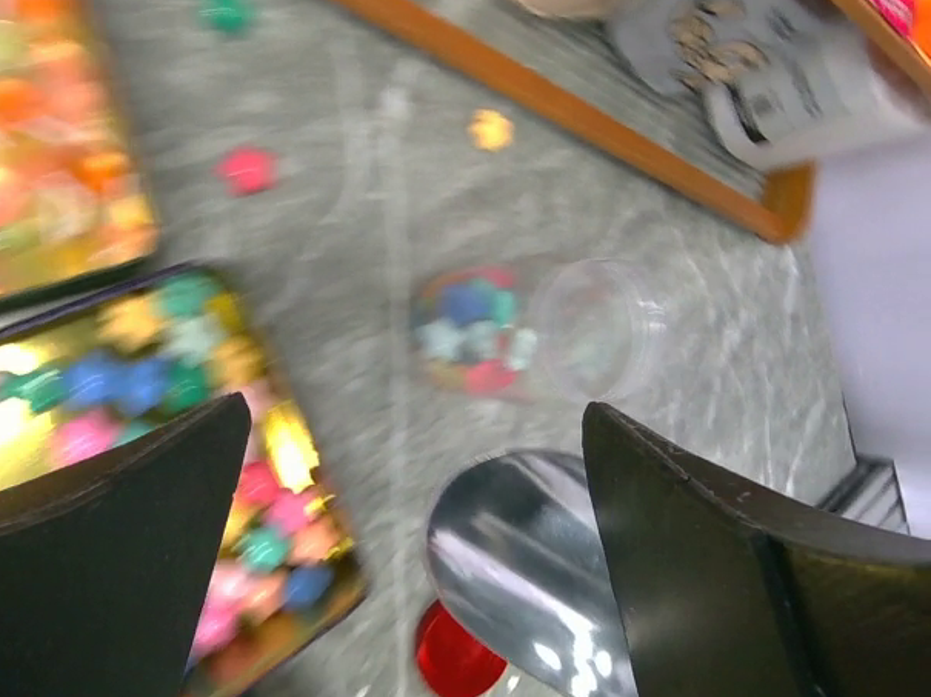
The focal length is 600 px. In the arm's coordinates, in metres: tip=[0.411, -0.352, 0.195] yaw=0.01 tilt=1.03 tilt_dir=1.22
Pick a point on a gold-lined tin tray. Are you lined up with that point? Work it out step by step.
Gold-lined tin tray: pixel (74, 382)
Spot straight below the gripper: (254, 390)
Gap right in the picture ≈ -0.074 m
Gap up in the picture ≈ 0.004 m
Picture right, in the arm's axes = (cos(yaw), sin(yaw)) = (cos(0.01), sin(0.01)) = (1.000, 0.010)
Picture up, in the arm's axes = (-sin(yaw), cos(yaw)) = (-0.010, 1.000)
Move = gap right × picture right + gap up × picture up = -0.074 × (1.000, 0.010) + 0.004 × (-0.010, 1.000) = (-0.074, 0.003) m
New position = tip + move = (0.411, -0.352) + (-0.074, 0.003) = (0.337, -0.349) m
Length of the move = √((-0.074)² + 0.003²) = 0.074 m
Lined up (within 0.02 m)? 0.074 ≥ 0.02, so no
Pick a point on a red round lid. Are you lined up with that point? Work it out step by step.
Red round lid: pixel (457, 666)
Spot straight below the gripper: (254, 390)
Gap right in the picture ≈ 0.128 m
Gap up in the picture ≈ -0.165 m
Picture right, in the arm's axes = (cos(yaw), sin(yaw)) = (cos(0.01), sin(0.01)) = (1.000, 0.010)
Picture up, in the arm's axes = (-sin(yaw), cos(yaw)) = (-0.010, 1.000)
Move = gap right × picture right + gap up × picture up = 0.128 × (1.000, 0.010) + (-0.165) × (-0.010, 1.000) = (0.130, -0.164) m
New position = tip + move = (0.411, -0.352) + (0.130, -0.164) = (0.541, -0.516) m
Length of the move = √(0.130² + (-0.164)²) = 0.209 m
Lined up (within 0.02 m)? 0.209 ≥ 0.02, so no
